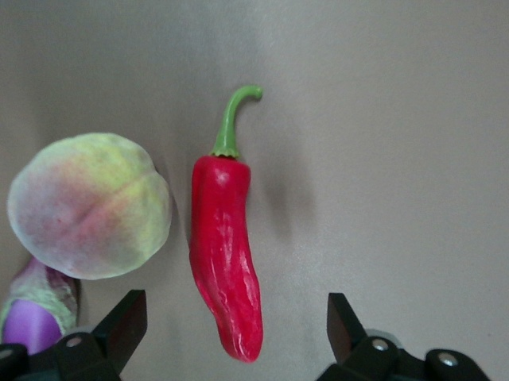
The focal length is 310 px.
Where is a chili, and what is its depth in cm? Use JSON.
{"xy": [224, 255], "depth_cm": 16.2}
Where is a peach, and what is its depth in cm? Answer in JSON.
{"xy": [88, 205], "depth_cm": 13.3}
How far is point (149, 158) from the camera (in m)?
0.176
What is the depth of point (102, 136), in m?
0.154
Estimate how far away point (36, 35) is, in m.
0.183
